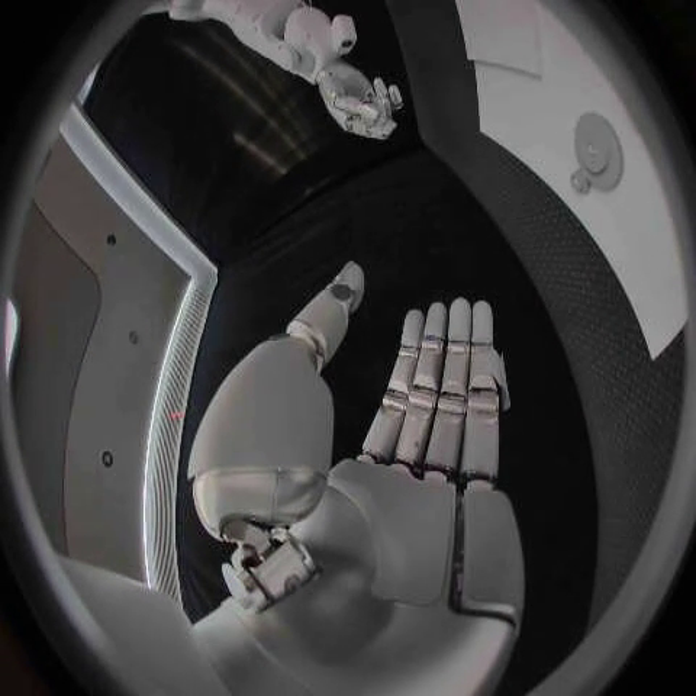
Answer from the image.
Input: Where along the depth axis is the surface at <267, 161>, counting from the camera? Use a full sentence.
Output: From the viewpoint of this photo, the surface at <267, 161> is 106.1 cm away.
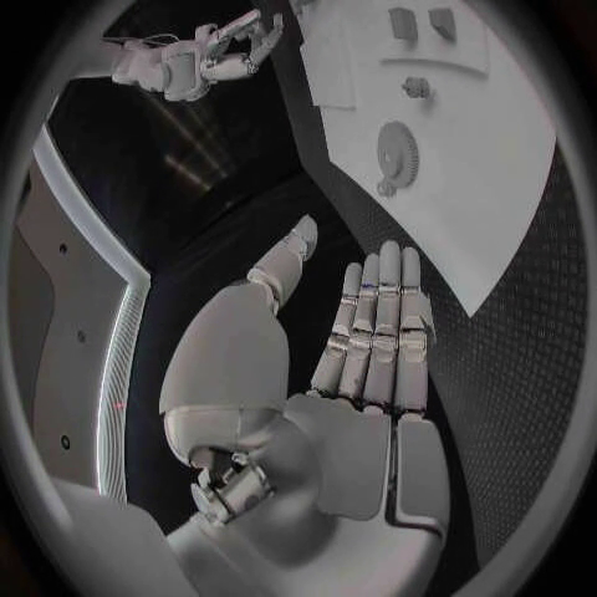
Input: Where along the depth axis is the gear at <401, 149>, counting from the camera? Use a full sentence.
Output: From the viewpoint of this photo, the gear at <401, 149> is 12.9 cm away.
